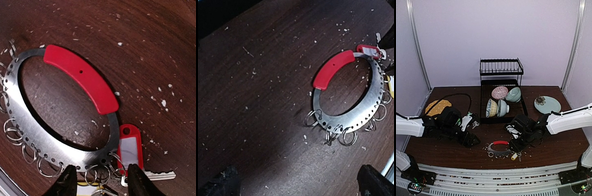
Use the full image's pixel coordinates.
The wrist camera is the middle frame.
Is the yellow-tagged key at <392, 87> less than 30 centimeters from where the fingers end? True or false? True
